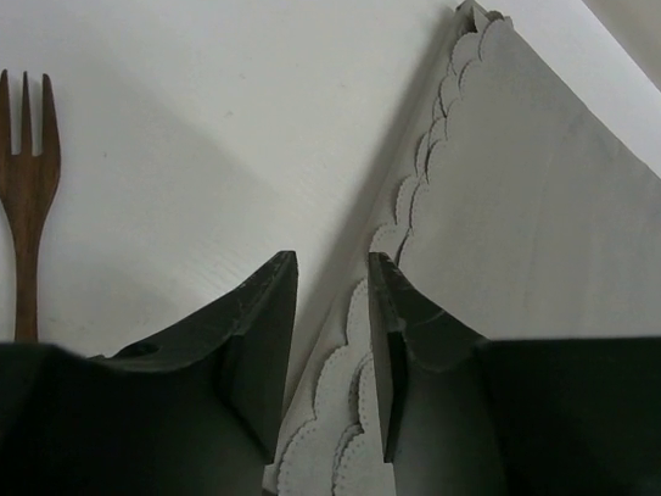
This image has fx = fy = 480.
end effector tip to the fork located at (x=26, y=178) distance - 5in.
